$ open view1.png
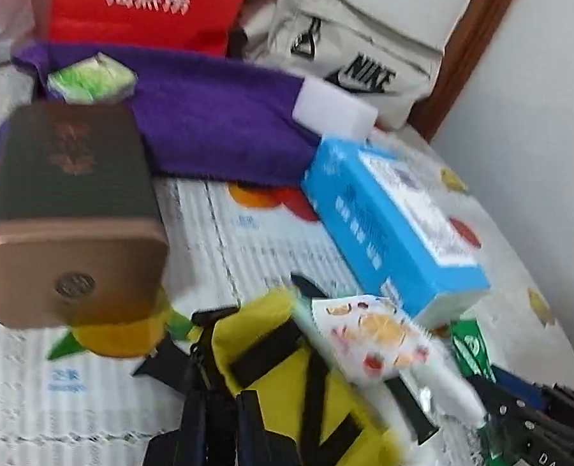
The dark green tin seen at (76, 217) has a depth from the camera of 0.140m.
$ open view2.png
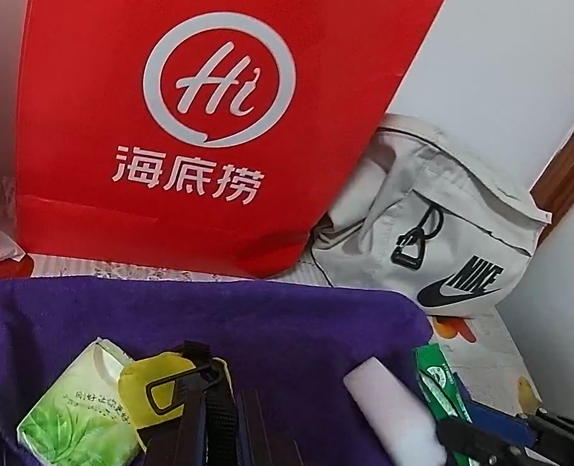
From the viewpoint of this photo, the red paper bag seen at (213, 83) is 0.207m away.
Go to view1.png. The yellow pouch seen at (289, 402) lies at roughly 0.140m from the camera.
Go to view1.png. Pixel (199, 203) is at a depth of 0.276m.
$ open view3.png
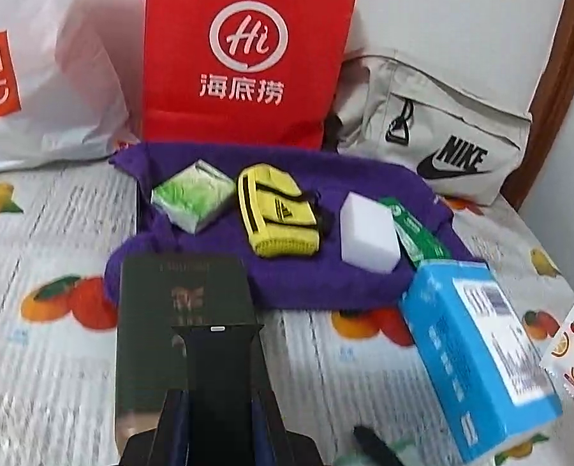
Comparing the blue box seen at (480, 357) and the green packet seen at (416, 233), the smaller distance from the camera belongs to the blue box.
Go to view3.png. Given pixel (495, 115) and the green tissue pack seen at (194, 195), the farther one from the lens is pixel (495, 115).
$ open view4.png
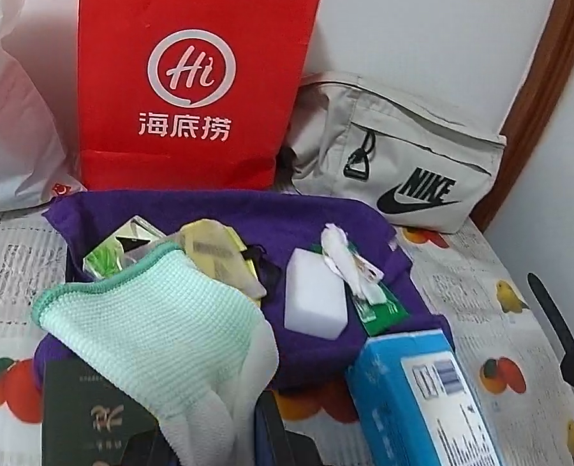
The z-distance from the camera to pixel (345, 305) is 0.344m.
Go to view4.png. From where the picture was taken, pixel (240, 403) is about 0.111m away.
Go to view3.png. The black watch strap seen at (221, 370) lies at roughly 0.122m from the camera.
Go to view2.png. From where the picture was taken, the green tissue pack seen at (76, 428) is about 0.149m away.
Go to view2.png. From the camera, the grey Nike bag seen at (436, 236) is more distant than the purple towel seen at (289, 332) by 0.058m.
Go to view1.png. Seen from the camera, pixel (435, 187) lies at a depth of 0.527m.
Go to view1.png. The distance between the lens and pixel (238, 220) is 0.282m.
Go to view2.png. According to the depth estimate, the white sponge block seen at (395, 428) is 0.213m from the camera.
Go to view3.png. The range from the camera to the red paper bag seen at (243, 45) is 0.404m.
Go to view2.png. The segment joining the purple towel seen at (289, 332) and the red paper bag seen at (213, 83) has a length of 0.187m.
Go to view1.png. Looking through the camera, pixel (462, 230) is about 0.457m away.
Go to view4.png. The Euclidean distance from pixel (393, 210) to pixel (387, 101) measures 0.145m.
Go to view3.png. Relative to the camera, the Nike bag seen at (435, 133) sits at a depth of 0.501m.
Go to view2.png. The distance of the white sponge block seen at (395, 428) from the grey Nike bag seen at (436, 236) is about 0.193m.
